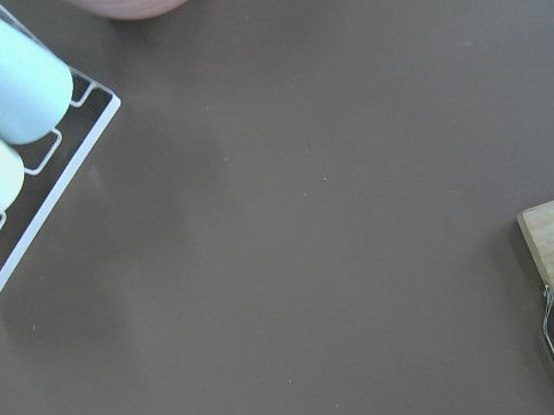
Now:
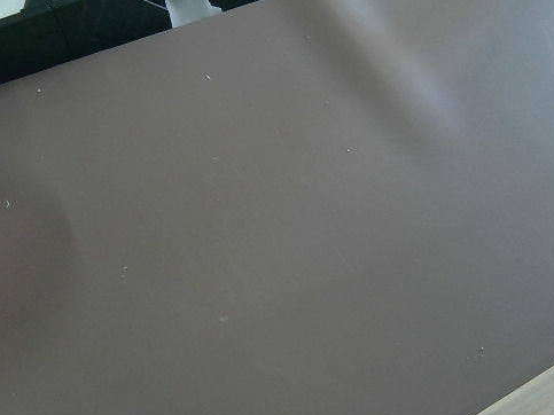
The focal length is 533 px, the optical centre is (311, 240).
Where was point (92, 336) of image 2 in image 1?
[352, 49]
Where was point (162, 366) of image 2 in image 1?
[411, 79]
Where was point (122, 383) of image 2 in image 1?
[377, 89]
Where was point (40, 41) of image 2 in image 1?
out of view
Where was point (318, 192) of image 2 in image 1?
out of view
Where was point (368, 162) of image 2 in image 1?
out of view
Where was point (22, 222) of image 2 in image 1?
out of view
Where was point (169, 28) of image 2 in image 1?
out of view
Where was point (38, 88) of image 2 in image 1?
out of view
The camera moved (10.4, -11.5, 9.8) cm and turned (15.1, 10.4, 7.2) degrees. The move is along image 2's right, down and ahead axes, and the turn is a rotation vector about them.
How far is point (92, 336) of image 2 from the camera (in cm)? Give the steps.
In image 1: (352, 49)
Lens distortion: small
Without the rotation = (352, 49) rotated by (-15.1, -10.4, -7.2) degrees = (241, 199)
Parallax in x = 241 - 92 = 149 px
Pixels from centre = 241 - 311 = -70 px
Depth = (focal length * move right - pixels from centre * move ahead) / parallax = (533 * 10.4 - (-70) * 9.8) / 149 = (5543.2 - (-686)) / 149 = 6229.2 / 149 = 41.8 cm
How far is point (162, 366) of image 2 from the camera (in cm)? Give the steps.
In image 1: (411, 79)
Lens distortion: small
Without the rotation = (411, 79) rotated by (-15.1, -10.4, -7.2) degrees = (300, 221)
Parallax in y = 221 - 366 = -145 px
Pixels from centre = 221 - 240 = -19 px
Depth = (focal length * move down - pixels from centre * move ahead) / parallax = (533 * (-11.5) - (-19) * 9.8) / (-145) = (-6129.5 - (-186.2)) / (-145) = -5943.3 / (-145) = 41.0 cm
